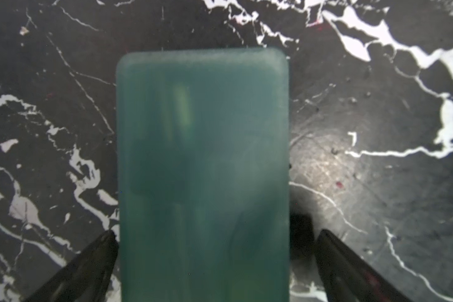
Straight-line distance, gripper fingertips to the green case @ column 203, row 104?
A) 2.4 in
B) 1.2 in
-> A)
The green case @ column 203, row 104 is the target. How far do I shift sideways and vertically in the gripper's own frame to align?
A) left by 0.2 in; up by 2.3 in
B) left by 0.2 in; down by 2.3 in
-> A)
